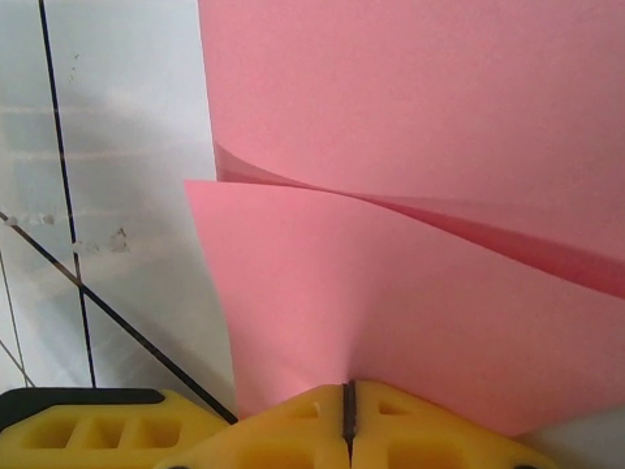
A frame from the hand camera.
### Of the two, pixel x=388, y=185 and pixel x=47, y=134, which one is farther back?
Between pixel x=388, y=185 and pixel x=47, y=134, the object deeper in the scene is pixel x=47, y=134.

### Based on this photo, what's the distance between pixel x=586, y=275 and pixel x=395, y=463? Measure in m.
Pixel x=586, y=275 and pixel x=395, y=463 sit about 0.034 m from each other.

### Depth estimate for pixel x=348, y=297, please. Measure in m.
Pixel x=348, y=297 sits 0.089 m from the camera.

